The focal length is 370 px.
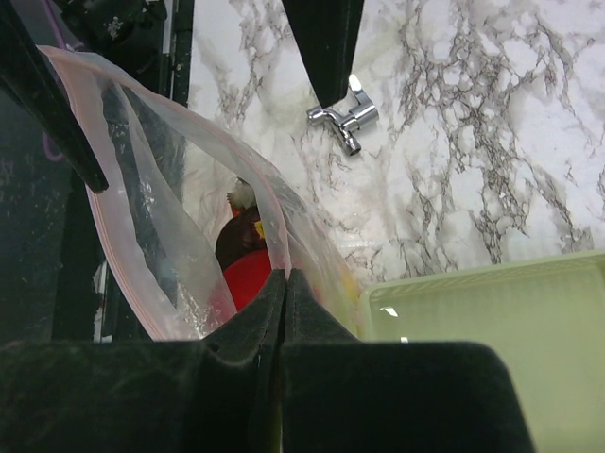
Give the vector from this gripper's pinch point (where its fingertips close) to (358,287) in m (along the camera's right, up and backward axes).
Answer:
(0.068, -0.049, -0.283)

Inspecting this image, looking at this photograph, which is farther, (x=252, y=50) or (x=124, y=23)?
(x=252, y=50)

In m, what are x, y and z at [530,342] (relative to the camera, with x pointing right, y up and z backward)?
(0.248, -0.125, -0.404)

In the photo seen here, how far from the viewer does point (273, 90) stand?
1.660ft

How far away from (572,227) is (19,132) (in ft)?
2.411

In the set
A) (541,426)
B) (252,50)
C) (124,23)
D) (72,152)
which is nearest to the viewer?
(72,152)

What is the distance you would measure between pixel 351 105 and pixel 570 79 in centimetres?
28.8

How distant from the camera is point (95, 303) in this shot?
449 mm

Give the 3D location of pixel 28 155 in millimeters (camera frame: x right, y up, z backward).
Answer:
(-381, 101, -506)

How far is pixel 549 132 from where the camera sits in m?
0.464

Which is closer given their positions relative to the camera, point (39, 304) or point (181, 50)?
point (39, 304)

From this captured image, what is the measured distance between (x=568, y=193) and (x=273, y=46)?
430mm

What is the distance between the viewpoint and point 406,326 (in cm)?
41.8

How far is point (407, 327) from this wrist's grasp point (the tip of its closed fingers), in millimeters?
309

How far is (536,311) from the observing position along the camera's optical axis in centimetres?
41.1

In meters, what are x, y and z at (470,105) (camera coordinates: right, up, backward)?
(0.215, 0.161, -0.480)

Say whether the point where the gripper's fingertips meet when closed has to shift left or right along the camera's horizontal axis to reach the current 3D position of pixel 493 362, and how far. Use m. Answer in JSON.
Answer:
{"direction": "right", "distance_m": 0.023}

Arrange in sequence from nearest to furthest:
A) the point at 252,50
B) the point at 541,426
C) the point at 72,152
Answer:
the point at 72,152, the point at 541,426, the point at 252,50

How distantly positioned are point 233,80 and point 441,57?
287 millimetres

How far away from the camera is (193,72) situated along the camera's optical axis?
522 mm

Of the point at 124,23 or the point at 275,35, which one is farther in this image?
the point at 275,35

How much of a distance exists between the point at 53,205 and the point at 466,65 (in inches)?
22.88

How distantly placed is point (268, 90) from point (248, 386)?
50.7 cm

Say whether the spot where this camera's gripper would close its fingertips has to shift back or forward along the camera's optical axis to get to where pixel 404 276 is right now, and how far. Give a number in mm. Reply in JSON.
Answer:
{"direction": "forward", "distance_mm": 284}

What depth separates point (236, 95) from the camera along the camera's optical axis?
50.8 cm

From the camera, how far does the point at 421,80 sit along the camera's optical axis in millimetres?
494

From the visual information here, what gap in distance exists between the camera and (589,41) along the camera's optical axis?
1.613 feet
